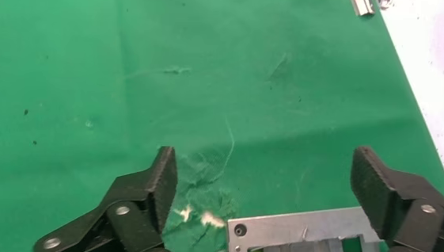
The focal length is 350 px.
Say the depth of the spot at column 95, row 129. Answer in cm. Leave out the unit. 26.3
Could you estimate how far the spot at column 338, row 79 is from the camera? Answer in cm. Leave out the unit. 28.2
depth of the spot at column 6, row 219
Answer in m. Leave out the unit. 0.237
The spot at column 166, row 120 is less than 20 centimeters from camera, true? Nope
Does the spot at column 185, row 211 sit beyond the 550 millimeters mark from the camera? Nope
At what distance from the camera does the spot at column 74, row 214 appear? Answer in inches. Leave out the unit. 9.4
